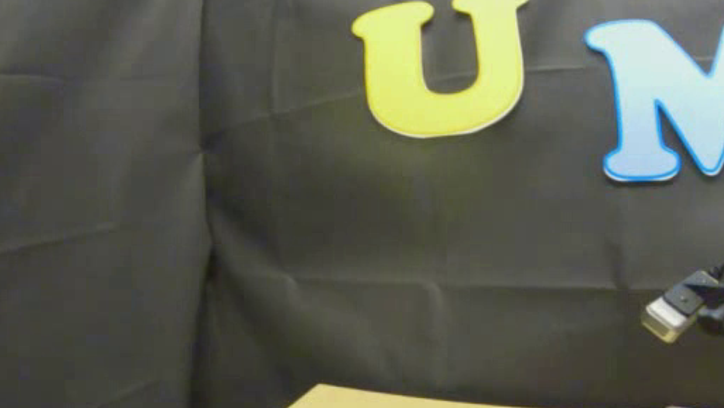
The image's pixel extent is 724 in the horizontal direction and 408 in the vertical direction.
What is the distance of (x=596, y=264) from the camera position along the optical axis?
70.4cm

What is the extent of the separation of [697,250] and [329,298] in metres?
0.74

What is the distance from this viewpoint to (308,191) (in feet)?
3.19

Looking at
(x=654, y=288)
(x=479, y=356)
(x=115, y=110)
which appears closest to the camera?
(x=654, y=288)

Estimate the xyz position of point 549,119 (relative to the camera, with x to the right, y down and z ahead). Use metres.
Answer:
(0.327, -0.185, 0.748)

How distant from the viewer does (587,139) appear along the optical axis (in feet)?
2.35

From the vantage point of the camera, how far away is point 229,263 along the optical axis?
107.7cm

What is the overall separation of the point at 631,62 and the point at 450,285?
0.59 m

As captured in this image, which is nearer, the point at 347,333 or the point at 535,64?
the point at 535,64

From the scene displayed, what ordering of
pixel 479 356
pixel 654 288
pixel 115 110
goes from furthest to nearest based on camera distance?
1. pixel 115 110
2. pixel 479 356
3. pixel 654 288

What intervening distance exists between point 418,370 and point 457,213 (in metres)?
0.37

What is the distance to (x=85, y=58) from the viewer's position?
2.902 feet

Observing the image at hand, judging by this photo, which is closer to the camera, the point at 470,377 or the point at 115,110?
the point at 470,377

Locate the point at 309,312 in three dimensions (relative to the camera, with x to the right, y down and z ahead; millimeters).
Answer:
(-118, 269, 966)

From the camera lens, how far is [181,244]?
105.9 cm

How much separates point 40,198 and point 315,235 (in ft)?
2.02

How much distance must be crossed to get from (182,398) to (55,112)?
0.84 meters

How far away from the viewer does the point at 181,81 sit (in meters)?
1.12

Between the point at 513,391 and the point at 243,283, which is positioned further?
the point at 243,283

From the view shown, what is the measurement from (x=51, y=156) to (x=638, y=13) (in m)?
1.20

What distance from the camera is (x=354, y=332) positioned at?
915 mm

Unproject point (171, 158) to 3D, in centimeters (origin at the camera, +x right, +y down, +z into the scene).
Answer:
(-47.9, -14.7, 107.3)

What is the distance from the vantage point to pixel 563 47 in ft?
2.41
